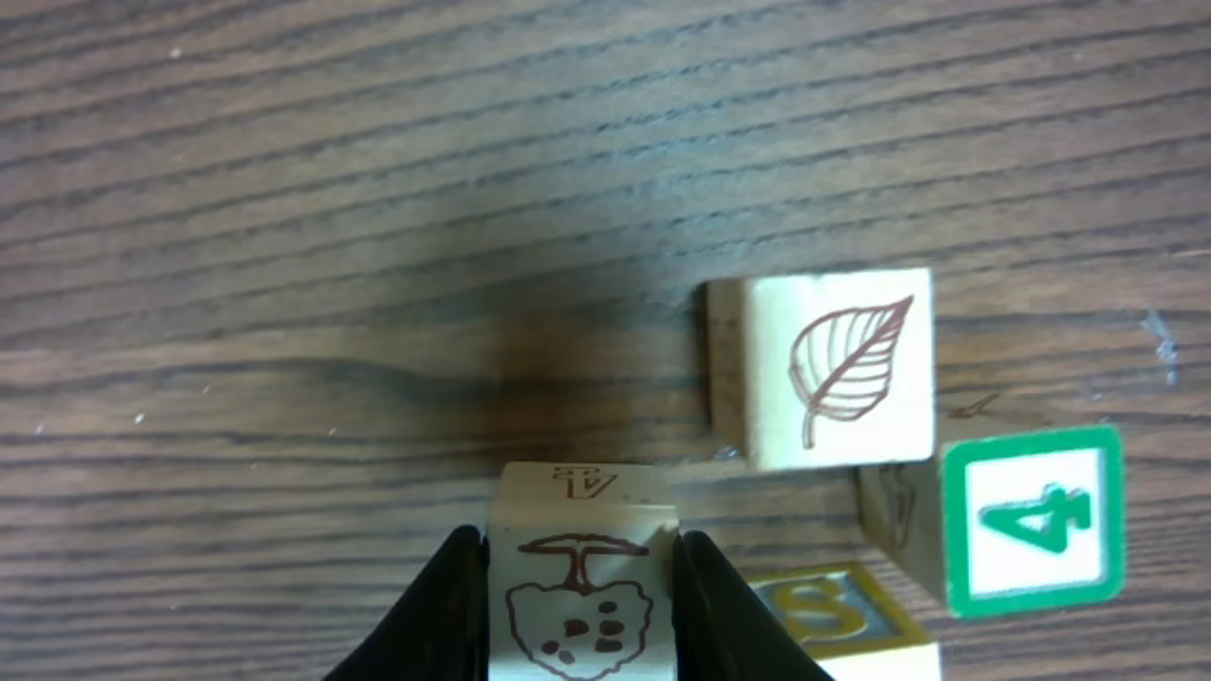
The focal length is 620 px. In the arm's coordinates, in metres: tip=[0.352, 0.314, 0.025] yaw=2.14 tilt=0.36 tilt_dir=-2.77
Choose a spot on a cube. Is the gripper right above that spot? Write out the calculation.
Cube: pixel (822, 337)
Where the gripper would land: (598, 563)
Gap right in the image ≈ 0.034 m
Gap up in the image ≈ 0.035 m
Image right, in the arm's axes = (cos(yaw), sin(yaw)) = (cos(2.14), sin(2.14)) = (-0.539, 0.842)
Image up, in the arm's axes = (-sin(yaw), cos(yaw)) = (-0.842, -0.539)
Move = gap right × image right + gap up × image up = 0.034 × (-0.539, 0.842) + 0.035 × (-0.842, -0.539) = (-0.048, 0.010) m
New position = tip + move = (0.352, 0.314) + (-0.048, 0.010) = (0.304, 0.324) m
Length of the move = √((-0.048)² + 0.010²) = 0.049 m
Lined up (within 0.02 m)? 0.049 ≥ 0.02, so no
